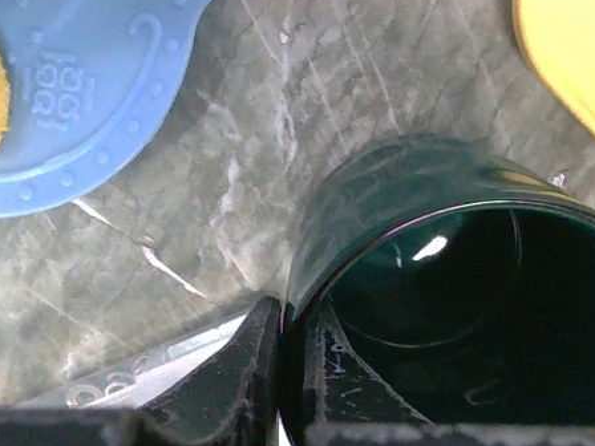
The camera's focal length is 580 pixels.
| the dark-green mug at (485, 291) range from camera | 7.4 inches |
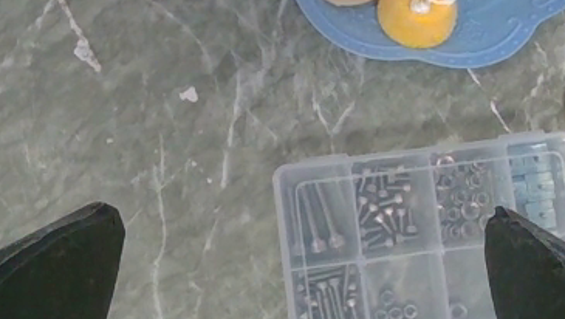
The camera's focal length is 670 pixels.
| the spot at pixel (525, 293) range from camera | 4.7 inches |
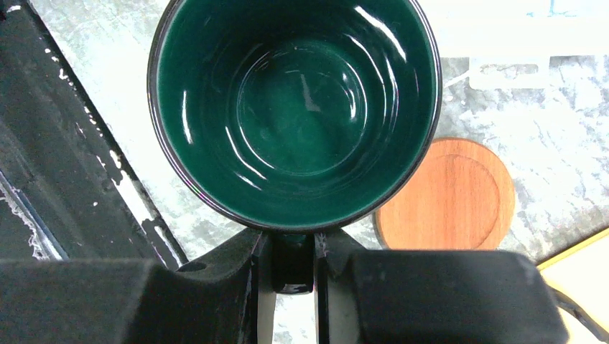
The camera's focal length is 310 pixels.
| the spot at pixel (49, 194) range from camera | 7.3 inches |
